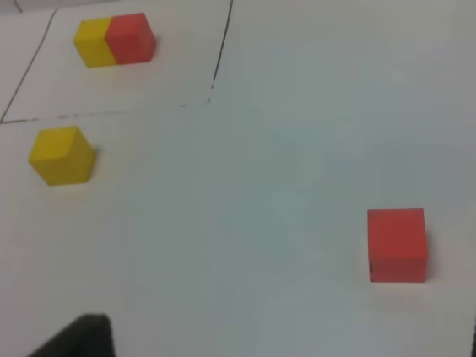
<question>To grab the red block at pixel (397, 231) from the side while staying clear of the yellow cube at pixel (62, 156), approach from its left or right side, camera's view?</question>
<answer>right</answer>
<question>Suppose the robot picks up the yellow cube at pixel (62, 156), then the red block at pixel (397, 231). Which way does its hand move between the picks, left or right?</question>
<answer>right</answer>
